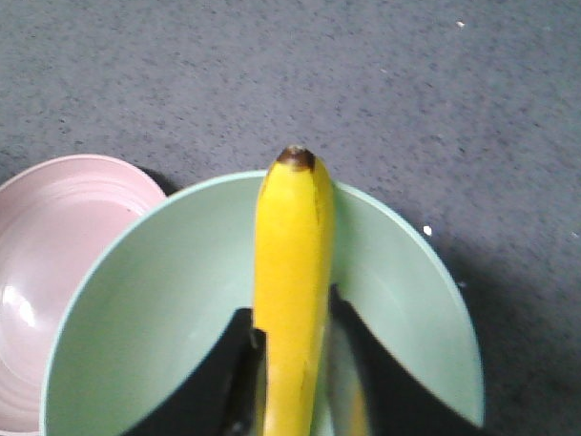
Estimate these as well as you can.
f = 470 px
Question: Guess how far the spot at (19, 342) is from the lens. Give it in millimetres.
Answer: around 342 mm

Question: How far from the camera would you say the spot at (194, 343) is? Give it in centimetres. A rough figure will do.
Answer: around 29 cm

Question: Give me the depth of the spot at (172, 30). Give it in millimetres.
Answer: around 419 mm

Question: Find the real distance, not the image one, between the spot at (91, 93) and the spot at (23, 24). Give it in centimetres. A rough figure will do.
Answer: around 13 cm

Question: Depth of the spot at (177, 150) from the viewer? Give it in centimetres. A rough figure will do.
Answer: around 37 cm

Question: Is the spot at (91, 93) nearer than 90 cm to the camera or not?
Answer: yes

